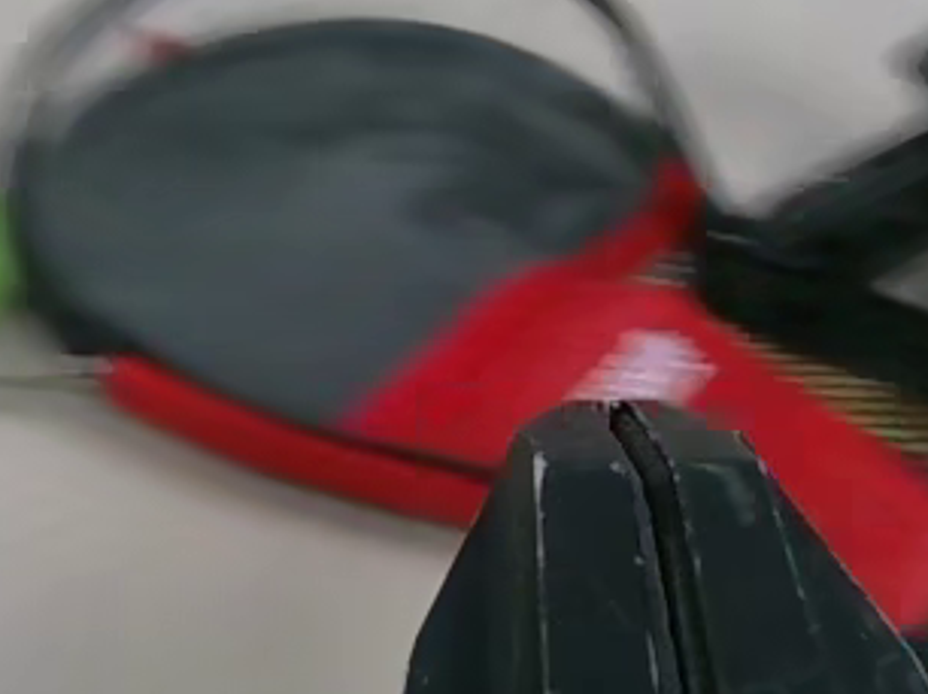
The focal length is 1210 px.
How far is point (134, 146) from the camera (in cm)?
31.6
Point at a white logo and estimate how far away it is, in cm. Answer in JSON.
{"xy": [650, 365], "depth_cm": 26.7}
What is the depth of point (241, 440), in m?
0.248
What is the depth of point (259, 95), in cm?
34.2
